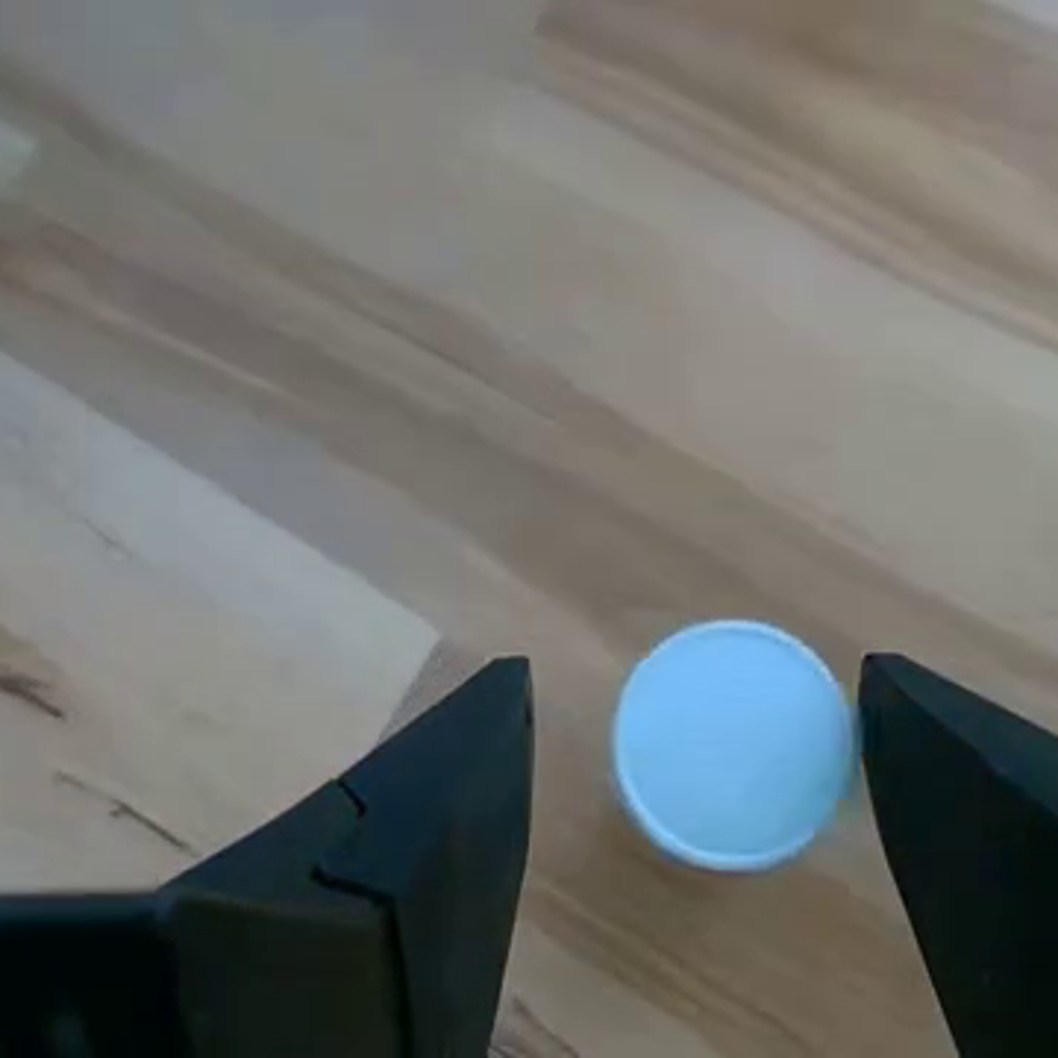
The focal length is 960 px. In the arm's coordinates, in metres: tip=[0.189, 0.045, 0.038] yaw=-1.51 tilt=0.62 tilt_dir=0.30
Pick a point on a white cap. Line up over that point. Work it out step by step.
White cap: at (736, 721)
Spot straight below the gripper: (708, 694)
Offset right in the picture ≈ 0.003 m
Offset up in the picture ≈ -0.003 m
Picture right, in the arm's axes = (cos(yaw), sin(yaw)) = (cos(-1.51), sin(-1.51)) = (0.061, -0.998)
Picture up, in the arm's axes = (-sin(yaw), cos(yaw)) = (0.998, 0.061)
Move = offset right × picture right + offset up × picture up = 0.003 × (0.061, -0.998) + (-0.003) × (0.998, 0.061) = (-0.003, -0.003) m
New position = tip + move = (0.189, 0.045) + (-0.003, -0.003) = (0.186, 0.042) m
Length of the move = √((-0.003)² + (-0.003)²) = 0.004 m
Lined up already (within 0.02 m)? 0.004 < 0.02, so yes
